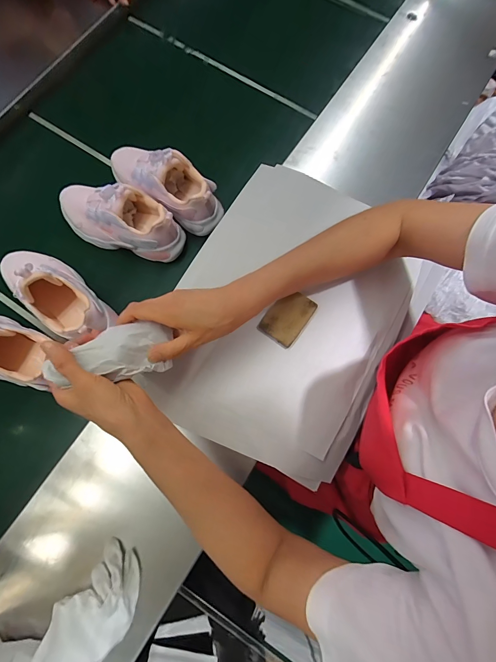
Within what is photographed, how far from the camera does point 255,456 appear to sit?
0.40 metres

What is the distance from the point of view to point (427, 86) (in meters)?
0.61

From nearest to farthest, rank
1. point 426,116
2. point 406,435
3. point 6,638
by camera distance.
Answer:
1. point 406,435
2. point 6,638
3. point 426,116

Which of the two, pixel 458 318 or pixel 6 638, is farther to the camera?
pixel 458 318

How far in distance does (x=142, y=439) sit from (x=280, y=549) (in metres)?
0.18

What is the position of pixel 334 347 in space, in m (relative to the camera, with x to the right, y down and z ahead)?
(0.119, 0.022, 0.439)

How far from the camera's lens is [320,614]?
0.24 m

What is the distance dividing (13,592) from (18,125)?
0.85 m

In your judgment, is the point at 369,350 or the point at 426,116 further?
the point at 426,116

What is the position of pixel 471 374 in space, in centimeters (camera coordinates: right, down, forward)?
(18.9, 3.7, 27.2)

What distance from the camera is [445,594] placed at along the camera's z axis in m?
0.19

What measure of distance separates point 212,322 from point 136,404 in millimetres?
115

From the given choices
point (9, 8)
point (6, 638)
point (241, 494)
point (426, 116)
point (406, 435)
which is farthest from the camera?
point (9, 8)

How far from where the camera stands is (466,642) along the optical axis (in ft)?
0.56

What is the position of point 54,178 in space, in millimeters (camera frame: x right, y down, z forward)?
(-373, -294, 618)

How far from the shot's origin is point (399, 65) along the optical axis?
0.61m

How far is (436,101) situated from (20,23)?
2.926 ft

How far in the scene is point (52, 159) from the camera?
2.035 feet

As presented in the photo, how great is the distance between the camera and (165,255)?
541 millimetres

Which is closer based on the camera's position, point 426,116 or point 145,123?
point 426,116

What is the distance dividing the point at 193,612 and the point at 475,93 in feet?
4.07

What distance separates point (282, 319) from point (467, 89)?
59.7 cm

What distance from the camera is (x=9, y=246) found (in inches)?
22.93
